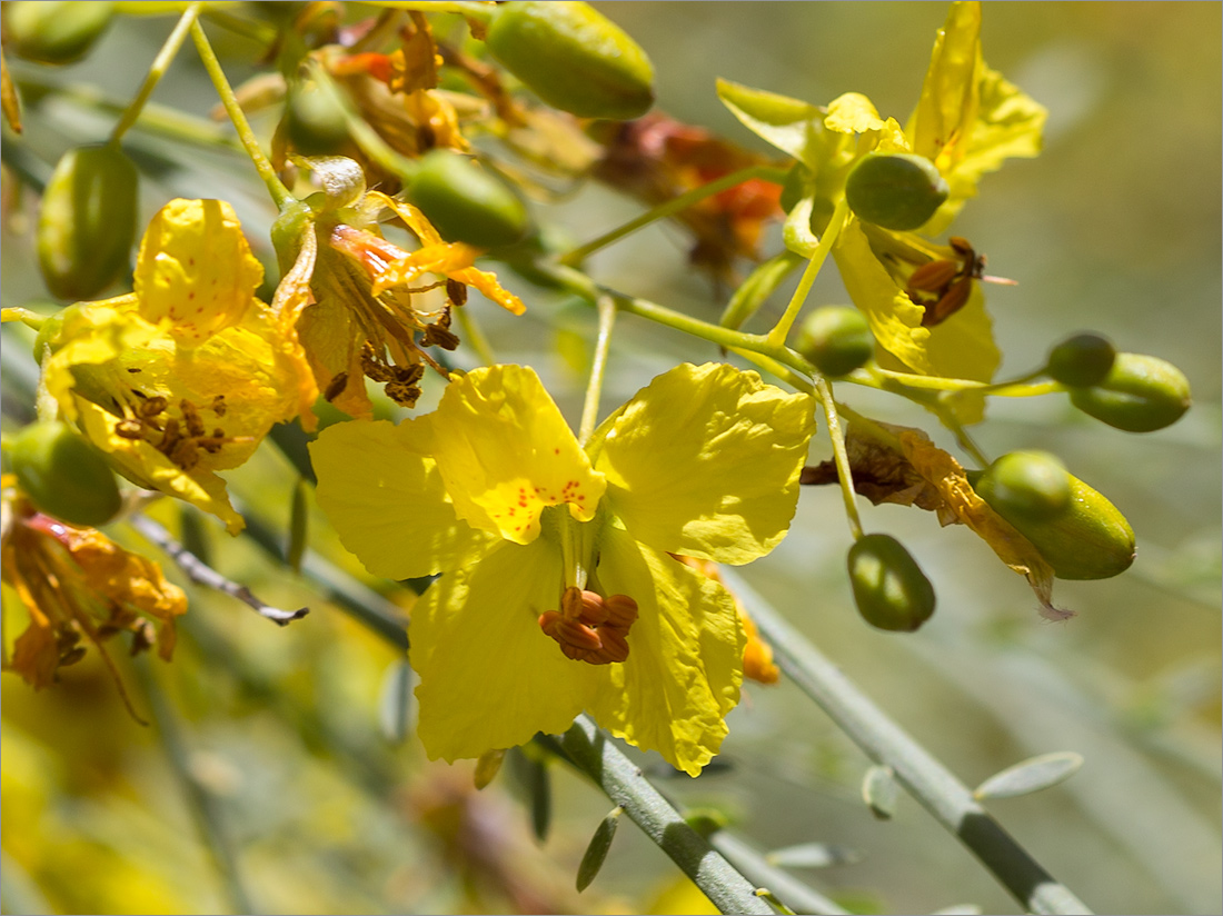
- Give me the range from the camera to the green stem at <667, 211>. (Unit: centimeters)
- The depth is 9.2 centimeters.
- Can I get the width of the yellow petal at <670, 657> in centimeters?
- 0.7 centimeters or so.
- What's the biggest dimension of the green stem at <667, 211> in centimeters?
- Maybe 1.3 centimeters.
